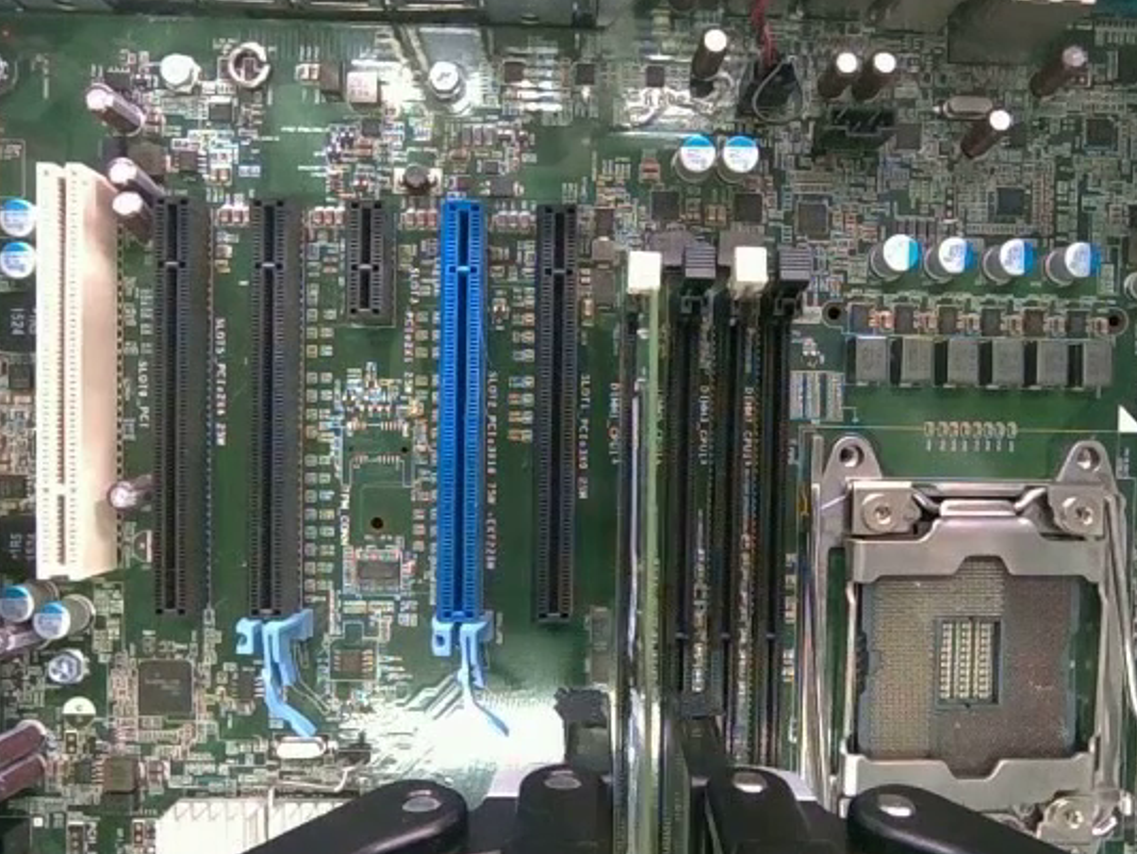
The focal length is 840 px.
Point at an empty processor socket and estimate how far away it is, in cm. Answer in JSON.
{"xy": [982, 639], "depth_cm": 19.1}
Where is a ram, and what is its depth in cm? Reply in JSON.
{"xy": [650, 573], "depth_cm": 18.8}
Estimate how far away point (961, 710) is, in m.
0.191
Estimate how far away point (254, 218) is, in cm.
17.7
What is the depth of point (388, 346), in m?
0.187
